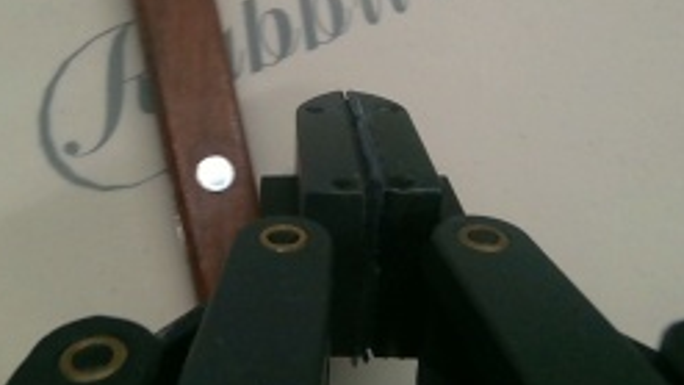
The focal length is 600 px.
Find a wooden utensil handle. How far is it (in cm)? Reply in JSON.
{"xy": [175, 40], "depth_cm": 11.4}
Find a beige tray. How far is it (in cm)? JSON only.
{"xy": [613, 106], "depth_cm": 13.8}
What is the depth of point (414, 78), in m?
0.130
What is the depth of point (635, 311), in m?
0.121
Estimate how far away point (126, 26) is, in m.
0.120
